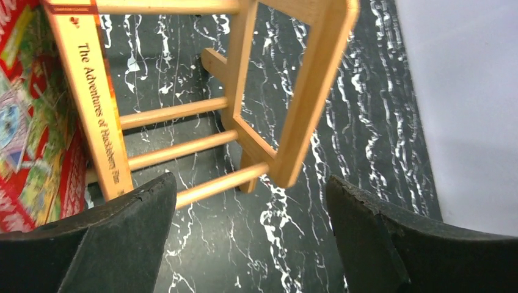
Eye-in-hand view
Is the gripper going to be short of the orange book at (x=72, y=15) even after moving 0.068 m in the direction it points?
nope
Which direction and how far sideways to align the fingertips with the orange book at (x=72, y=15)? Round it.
0.08 m left, approximately.
